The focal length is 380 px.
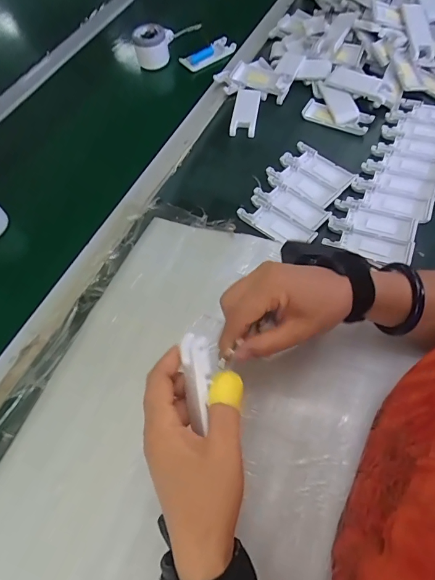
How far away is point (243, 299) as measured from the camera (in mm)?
320

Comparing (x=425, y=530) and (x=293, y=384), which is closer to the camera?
(x=425, y=530)

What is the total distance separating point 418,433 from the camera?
11.67 inches

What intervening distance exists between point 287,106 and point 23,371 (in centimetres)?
54.5

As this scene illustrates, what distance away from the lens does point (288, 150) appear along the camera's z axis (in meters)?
0.545

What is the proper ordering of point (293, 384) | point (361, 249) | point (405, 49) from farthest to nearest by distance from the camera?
point (405, 49) → point (361, 249) → point (293, 384)

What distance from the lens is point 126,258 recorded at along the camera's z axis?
1.611 feet

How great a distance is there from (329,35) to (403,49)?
4.76 inches

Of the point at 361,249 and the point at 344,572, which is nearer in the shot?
the point at 344,572

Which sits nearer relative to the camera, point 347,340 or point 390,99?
point 347,340

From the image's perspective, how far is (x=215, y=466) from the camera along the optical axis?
9.44 inches

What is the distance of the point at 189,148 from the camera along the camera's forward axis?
0.575 m

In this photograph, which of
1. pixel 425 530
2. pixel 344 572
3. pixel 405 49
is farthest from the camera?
pixel 405 49

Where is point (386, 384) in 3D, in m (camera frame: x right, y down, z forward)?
(0.174, 0.097, 0.393)

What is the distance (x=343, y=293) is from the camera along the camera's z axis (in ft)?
1.035

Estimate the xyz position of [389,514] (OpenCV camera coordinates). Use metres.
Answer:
(0.120, 0.156, 0.268)

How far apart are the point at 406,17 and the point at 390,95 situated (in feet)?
0.539

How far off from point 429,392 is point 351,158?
351 millimetres

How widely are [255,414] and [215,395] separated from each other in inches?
4.95

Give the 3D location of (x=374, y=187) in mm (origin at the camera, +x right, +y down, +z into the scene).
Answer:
(214, -140, 513)

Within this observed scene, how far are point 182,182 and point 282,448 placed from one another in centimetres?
37.6

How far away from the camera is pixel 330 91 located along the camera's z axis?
23.50 inches

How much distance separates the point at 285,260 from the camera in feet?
1.260
